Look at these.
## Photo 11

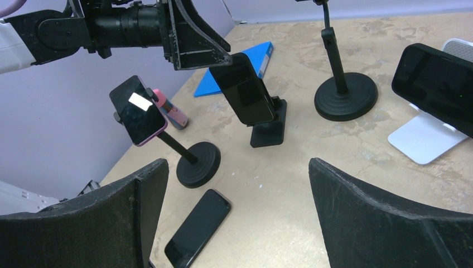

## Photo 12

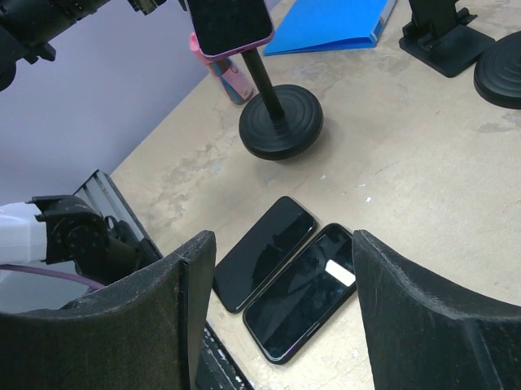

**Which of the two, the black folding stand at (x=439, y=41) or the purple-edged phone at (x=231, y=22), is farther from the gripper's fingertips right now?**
the black folding stand

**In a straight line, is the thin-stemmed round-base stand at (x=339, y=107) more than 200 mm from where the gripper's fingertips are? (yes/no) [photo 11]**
yes

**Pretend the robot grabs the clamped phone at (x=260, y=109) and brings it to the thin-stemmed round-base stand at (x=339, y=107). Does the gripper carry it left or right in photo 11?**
right

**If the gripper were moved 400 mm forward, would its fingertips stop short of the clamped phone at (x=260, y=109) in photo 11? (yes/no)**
no

